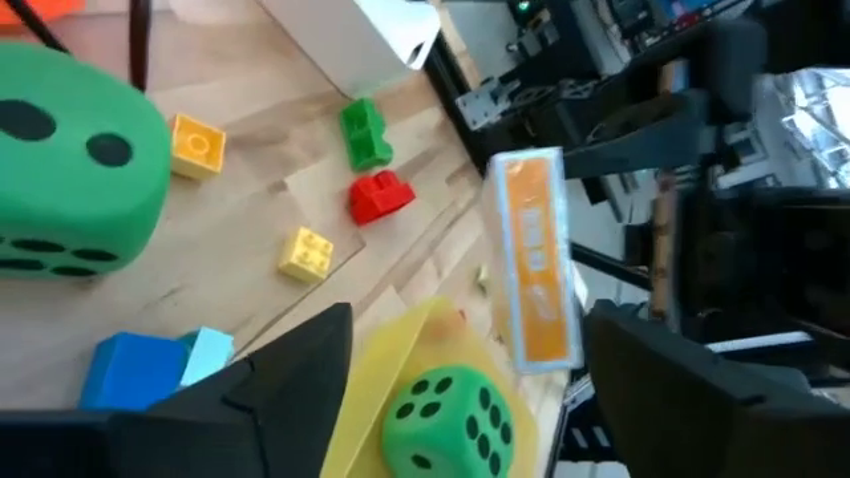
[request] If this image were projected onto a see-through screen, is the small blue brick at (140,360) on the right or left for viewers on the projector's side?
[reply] Left
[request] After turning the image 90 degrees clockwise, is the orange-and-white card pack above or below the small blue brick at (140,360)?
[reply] Below
